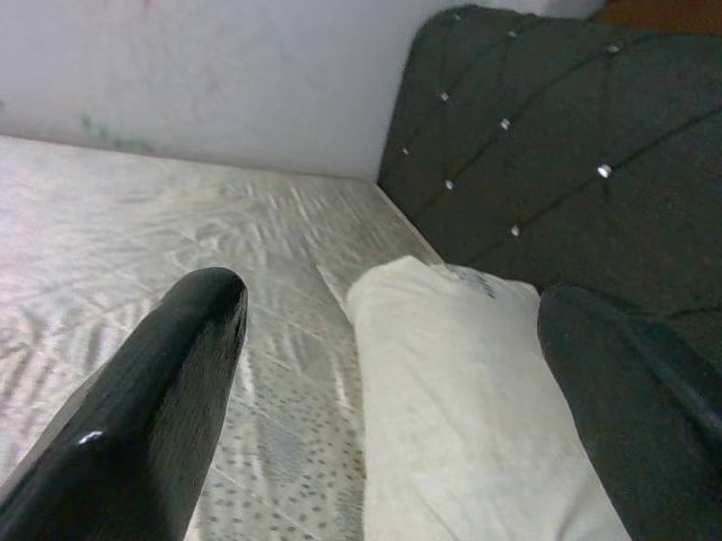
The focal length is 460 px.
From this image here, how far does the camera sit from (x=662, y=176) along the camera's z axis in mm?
647

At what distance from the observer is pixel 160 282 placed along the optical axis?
773 mm

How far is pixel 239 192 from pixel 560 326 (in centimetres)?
114.0

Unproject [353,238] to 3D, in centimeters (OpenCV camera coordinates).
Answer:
(-3.4, -7.3, 109.6)

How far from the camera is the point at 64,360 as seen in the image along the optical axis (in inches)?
23.02

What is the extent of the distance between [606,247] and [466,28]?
2.211 feet

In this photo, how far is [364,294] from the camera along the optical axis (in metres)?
0.75

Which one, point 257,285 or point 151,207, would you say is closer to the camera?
point 257,285

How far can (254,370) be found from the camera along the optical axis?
2.153 feet

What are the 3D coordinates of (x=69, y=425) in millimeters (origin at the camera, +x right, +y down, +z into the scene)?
(-37, 19, 57)

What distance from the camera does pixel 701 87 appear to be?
629mm

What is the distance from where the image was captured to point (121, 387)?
0.201 ft

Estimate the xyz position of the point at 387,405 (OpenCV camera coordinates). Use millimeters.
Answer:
(22, 155, 526)

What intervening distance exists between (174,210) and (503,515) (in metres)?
0.88

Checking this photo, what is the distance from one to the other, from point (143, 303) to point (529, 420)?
0.58 m

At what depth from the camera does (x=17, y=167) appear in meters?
0.98

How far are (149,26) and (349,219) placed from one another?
26.17 inches

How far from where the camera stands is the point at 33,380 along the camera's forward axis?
54.9 centimetres

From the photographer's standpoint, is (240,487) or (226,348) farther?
(240,487)

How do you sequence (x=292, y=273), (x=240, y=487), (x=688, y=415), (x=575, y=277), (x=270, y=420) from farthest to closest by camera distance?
1. (x=292, y=273)
2. (x=575, y=277)
3. (x=270, y=420)
4. (x=240, y=487)
5. (x=688, y=415)

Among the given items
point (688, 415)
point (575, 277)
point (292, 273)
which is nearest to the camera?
point (688, 415)

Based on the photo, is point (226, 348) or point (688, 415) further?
point (226, 348)

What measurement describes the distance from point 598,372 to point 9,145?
1.35m
